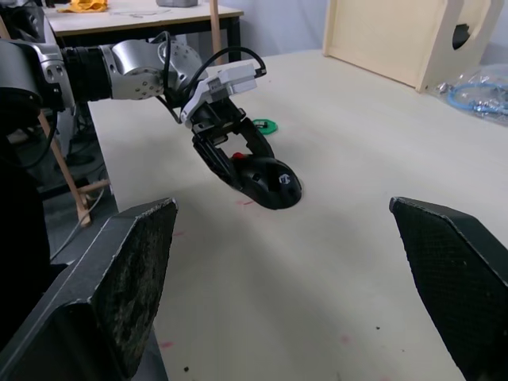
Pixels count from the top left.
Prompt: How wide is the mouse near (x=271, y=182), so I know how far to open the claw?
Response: 6.9 centimeters

